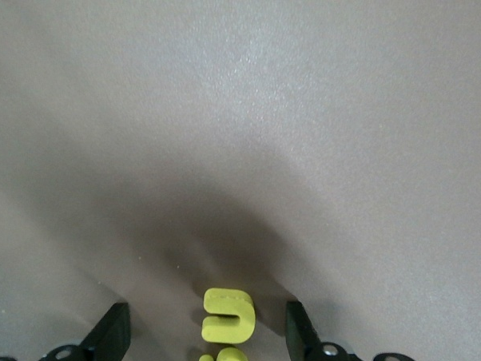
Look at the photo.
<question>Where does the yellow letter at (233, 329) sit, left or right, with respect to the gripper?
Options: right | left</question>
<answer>right</answer>
